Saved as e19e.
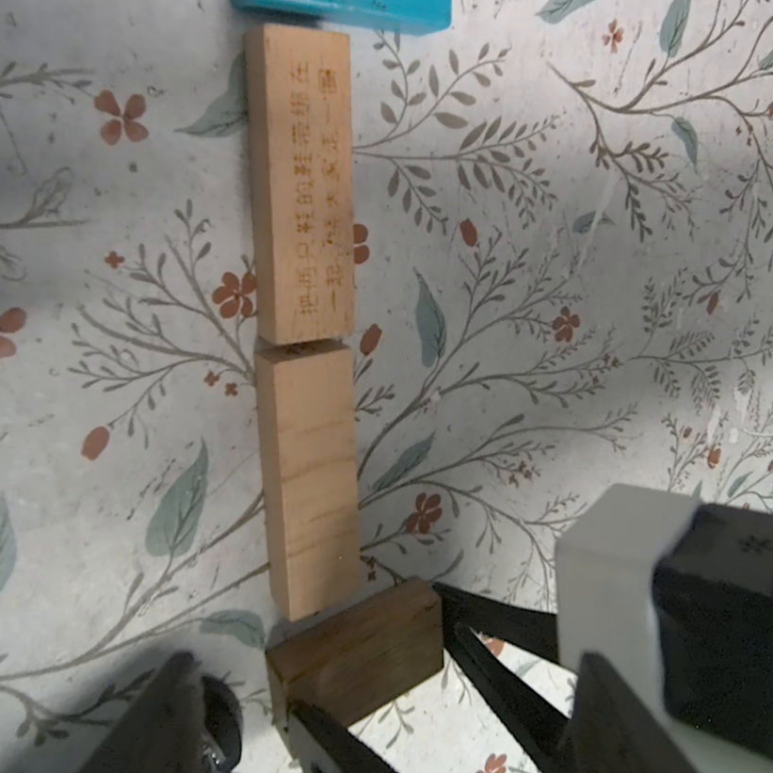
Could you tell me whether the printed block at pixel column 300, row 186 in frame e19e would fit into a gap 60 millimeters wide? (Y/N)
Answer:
Y
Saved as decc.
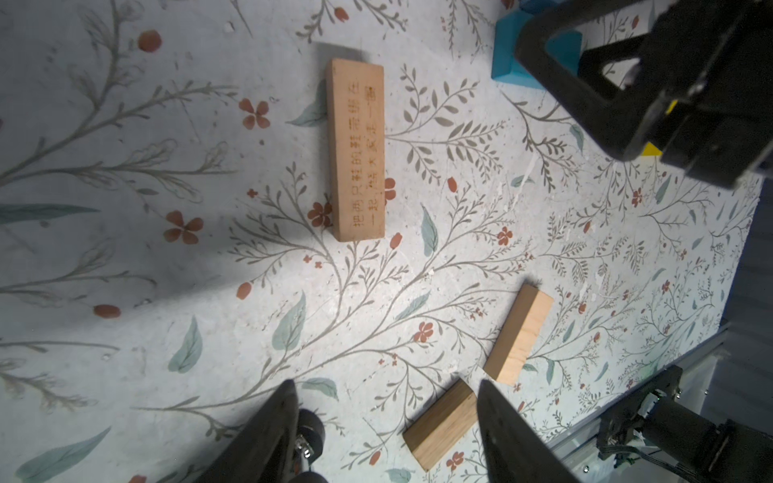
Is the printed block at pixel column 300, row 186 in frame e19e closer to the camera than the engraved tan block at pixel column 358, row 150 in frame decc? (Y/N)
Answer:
N
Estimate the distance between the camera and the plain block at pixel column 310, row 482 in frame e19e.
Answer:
about 180 millimeters
